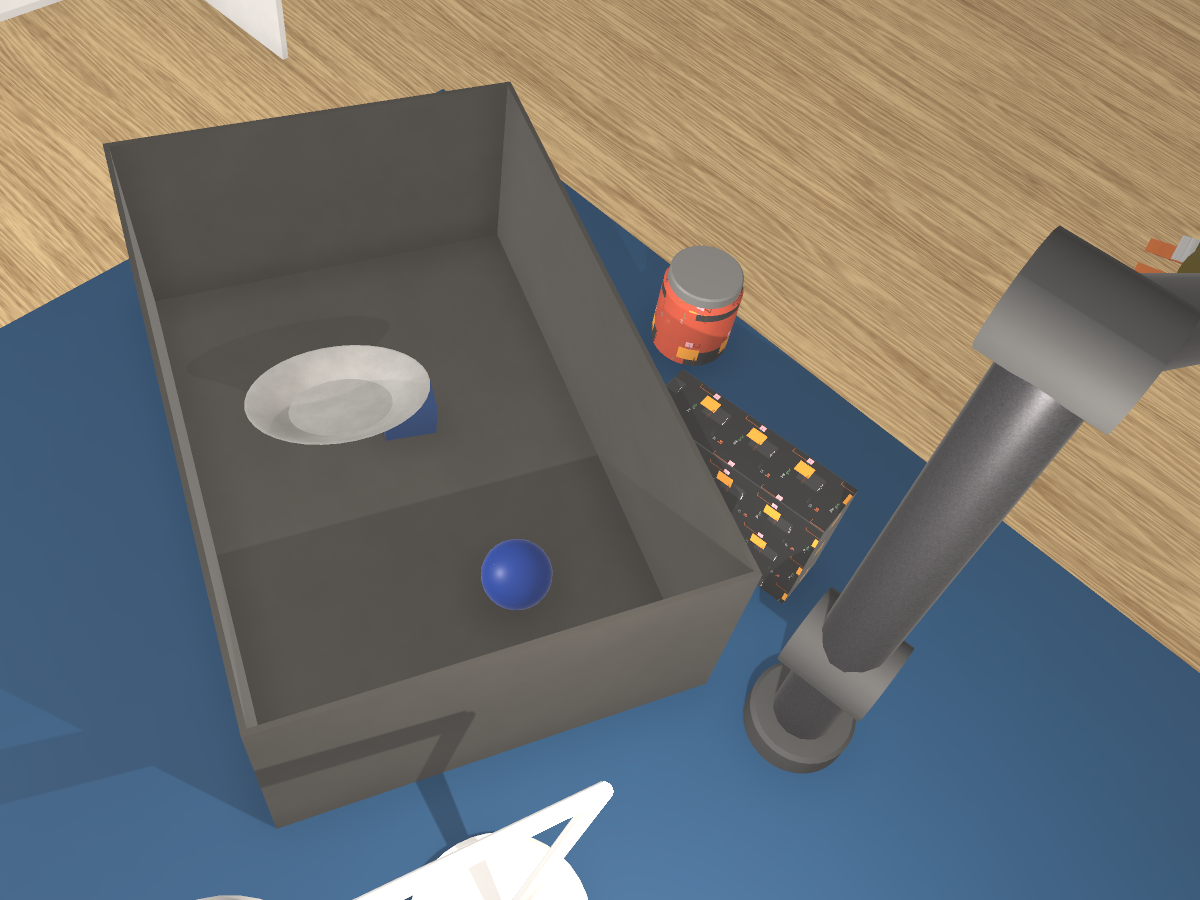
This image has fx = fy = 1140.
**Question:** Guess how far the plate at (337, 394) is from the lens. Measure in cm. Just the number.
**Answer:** 113.8

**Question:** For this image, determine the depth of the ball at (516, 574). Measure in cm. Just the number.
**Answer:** 103.8

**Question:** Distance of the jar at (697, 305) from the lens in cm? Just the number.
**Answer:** 120.0

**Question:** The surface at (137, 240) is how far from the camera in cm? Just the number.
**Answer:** 116.1

